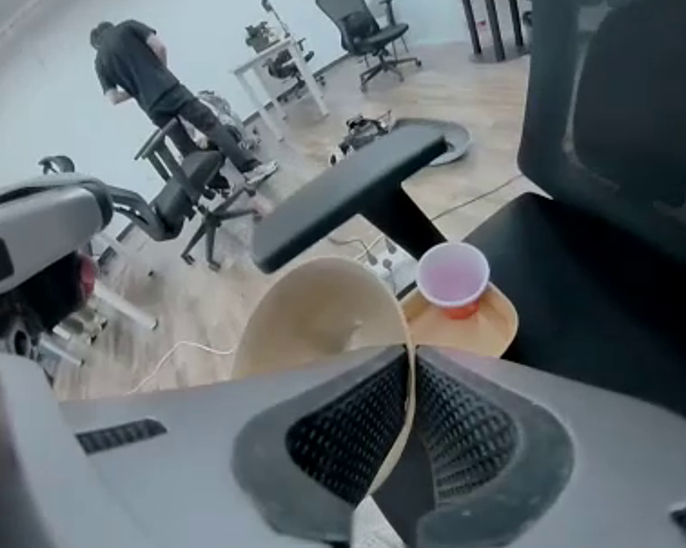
Input: How far is the spot at pixel (392, 111) to the plate at (489, 322), in m? Tell me briefly.
Output: About 2.0 meters, straight-line.
Input: Could you work out the distance between the cup at (454, 276) and the spot at pixel (331, 113), in m? Tell me briefly.
Output: ~2.6 meters
Input: From where this photo was taken, how far away is the plate at (489, 322), in m? Tell me briefly.
Output: I'd estimate 0.3 meters.
Input: At what distance from the camera does the cup at (454, 276) appear, in m? Tell me briefly.
Output: Estimated at 0.3 meters.
Input: Tell which is farther away: the spot at pixel (578, 153) or the spot at pixel (429, 173). Tell me briefly.
Output: the spot at pixel (429, 173)
Input: Which is more close to camera, the spot at pixel (363, 124) or the spot at pixel (331, 113)? Tell me briefly.
Output: That would be the spot at pixel (363, 124).
